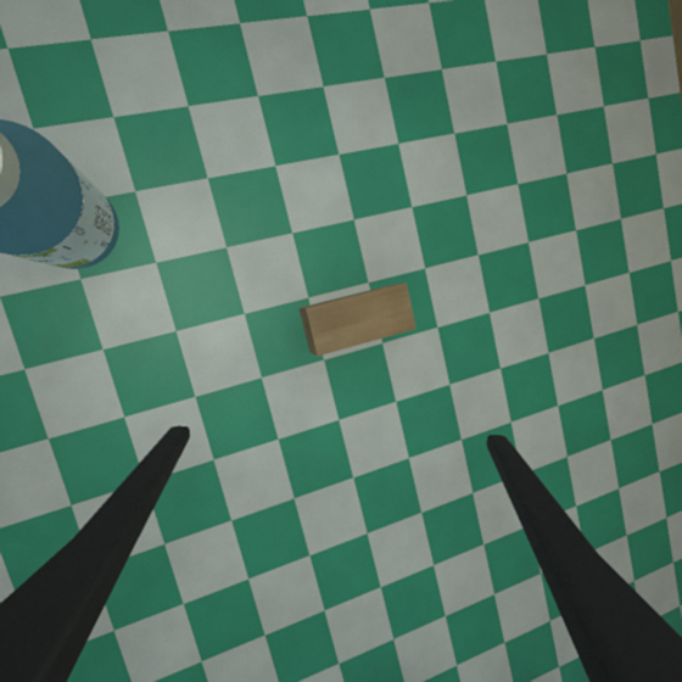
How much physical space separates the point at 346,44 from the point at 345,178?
0.263 ft

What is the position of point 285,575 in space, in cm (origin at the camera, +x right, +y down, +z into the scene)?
(-3.6, 15.2, 30.7)

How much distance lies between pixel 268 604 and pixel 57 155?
0.278 meters

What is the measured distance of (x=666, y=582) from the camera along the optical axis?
0.393 m

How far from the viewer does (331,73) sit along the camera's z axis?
291 mm

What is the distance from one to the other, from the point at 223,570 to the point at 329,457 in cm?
9.5

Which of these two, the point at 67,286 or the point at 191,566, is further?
the point at 191,566

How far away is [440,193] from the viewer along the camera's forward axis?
0.315m

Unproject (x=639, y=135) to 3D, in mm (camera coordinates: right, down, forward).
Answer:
(222, -152, 353)

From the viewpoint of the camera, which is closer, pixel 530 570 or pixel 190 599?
pixel 190 599

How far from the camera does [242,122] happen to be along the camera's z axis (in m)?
0.279

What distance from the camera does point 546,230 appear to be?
13.31 inches

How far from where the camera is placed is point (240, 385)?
291mm

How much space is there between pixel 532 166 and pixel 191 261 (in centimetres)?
23.9

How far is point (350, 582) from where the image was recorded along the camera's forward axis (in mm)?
320

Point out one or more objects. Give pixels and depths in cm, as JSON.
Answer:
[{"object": "block", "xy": [357, 318], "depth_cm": 28.2}, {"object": "bottle", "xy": [50, 205], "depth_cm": 17.0}]

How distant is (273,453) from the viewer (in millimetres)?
299

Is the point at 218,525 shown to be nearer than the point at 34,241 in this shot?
No
